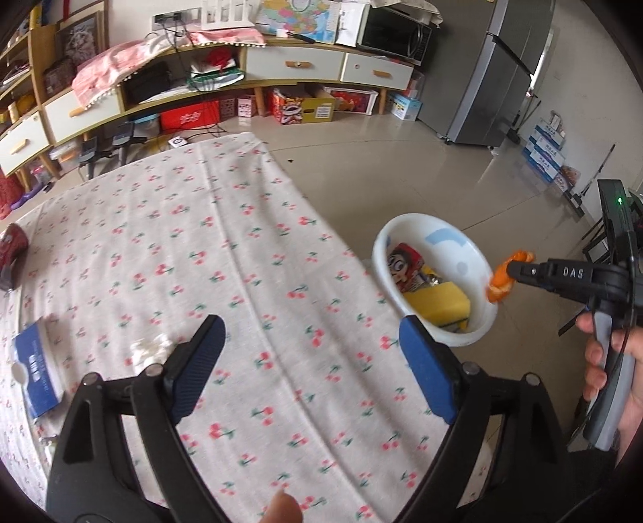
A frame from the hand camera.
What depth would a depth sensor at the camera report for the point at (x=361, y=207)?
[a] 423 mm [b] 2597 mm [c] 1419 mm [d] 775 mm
d
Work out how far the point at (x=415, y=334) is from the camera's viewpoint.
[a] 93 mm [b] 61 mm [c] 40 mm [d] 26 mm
a
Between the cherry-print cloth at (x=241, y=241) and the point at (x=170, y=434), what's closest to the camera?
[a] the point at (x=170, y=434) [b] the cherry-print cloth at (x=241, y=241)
a
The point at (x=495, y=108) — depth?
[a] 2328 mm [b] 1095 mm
b
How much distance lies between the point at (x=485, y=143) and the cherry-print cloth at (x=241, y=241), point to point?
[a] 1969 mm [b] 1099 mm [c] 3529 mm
a
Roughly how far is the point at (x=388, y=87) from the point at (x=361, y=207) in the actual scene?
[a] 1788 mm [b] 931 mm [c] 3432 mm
b
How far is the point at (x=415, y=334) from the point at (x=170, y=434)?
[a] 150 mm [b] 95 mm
b
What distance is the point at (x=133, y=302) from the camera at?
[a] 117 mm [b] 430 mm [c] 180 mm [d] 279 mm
c
